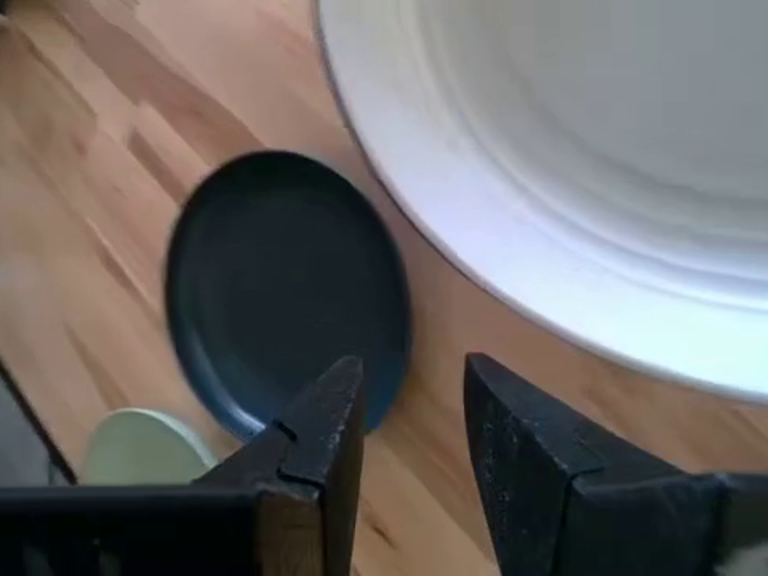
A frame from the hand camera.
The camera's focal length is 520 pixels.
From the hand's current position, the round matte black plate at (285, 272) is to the left.
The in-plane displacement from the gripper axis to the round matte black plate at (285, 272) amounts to 0.07 m left and 0.06 m down.
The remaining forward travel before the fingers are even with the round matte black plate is 0.24 m.
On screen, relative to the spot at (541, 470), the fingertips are higher.
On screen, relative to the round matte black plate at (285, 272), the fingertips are lower.
